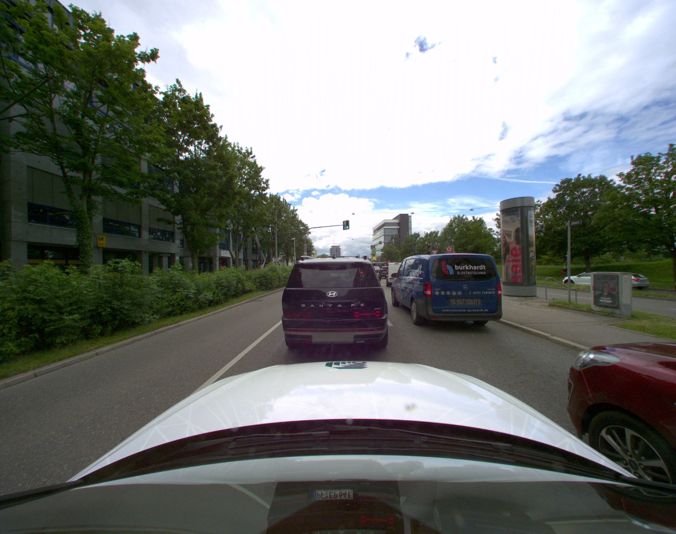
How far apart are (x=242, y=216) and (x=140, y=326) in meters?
20.3

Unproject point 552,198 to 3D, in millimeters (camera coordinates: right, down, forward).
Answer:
(27604, -8730, 33346)

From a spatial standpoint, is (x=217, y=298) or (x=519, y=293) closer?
(x=217, y=298)

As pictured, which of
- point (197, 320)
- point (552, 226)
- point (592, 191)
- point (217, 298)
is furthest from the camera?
point (552, 226)

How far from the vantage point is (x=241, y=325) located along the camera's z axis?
707 cm

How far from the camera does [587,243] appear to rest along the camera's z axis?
29703 mm

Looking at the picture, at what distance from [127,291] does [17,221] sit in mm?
11628

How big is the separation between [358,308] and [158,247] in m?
23.2

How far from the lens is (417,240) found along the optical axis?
2591 inches

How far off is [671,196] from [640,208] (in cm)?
192

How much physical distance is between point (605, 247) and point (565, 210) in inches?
263

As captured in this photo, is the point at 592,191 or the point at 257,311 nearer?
the point at 257,311

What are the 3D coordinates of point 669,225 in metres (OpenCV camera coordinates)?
(26.28, -3.16, 20.37)

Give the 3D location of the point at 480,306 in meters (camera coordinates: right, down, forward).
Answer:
(3.14, 0.91, 5.74)

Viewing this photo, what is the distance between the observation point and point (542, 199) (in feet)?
105

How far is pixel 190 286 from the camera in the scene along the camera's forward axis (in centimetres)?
899

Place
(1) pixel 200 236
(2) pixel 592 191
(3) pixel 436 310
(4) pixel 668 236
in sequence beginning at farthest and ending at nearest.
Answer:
(2) pixel 592 191, (4) pixel 668 236, (1) pixel 200 236, (3) pixel 436 310

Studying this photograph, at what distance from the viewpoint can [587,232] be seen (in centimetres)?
2955

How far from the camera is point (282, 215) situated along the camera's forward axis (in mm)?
41809

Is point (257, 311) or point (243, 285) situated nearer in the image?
point (257, 311)

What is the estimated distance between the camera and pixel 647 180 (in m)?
21.6

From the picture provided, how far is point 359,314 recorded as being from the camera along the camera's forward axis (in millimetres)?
3923

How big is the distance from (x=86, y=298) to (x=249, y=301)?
7.49m
